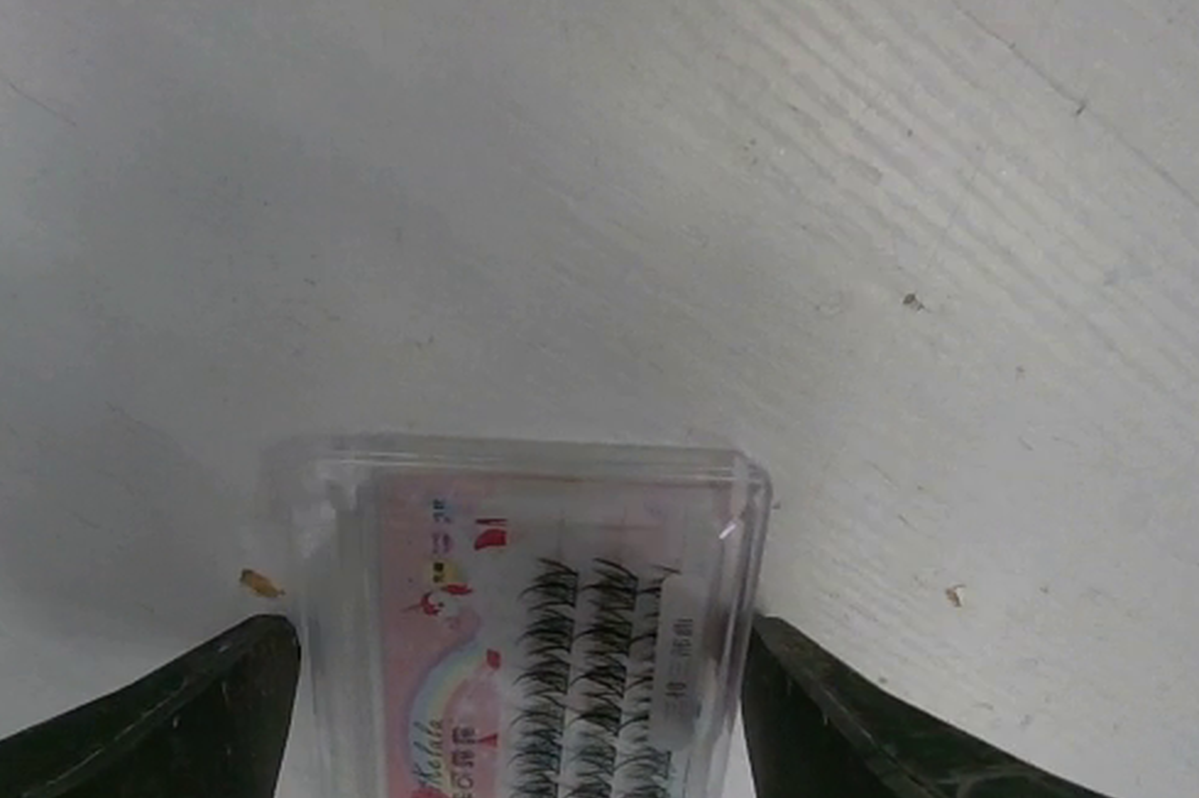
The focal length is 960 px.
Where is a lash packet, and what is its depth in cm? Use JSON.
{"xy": [524, 610], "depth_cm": 14.7}
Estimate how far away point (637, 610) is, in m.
0.15
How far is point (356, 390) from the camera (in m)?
0.13
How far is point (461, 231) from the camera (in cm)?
12.2
